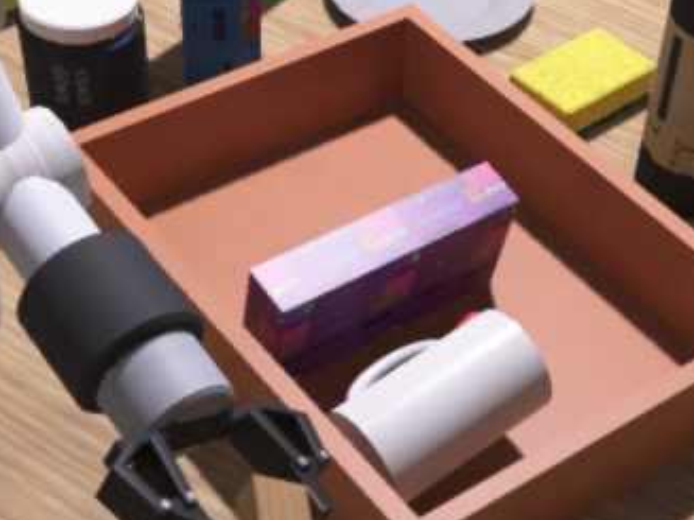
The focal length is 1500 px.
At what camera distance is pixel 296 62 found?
1083 mm

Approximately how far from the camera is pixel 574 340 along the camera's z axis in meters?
0.99

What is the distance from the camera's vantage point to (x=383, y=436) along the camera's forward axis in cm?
82.3

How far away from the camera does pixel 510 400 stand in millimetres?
853

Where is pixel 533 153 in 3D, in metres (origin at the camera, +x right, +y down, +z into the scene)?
(0.132, -0.074, 1.056)

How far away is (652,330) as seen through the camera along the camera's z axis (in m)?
0.99

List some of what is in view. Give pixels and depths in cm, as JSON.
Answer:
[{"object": "sponge", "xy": [586, 81], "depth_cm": 114.5}]

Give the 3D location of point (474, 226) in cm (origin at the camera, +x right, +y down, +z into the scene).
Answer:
(8.0, -2.1, 94.3)

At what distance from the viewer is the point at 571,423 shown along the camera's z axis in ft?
3.06

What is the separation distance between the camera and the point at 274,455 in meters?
0.72

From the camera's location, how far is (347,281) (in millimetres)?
897
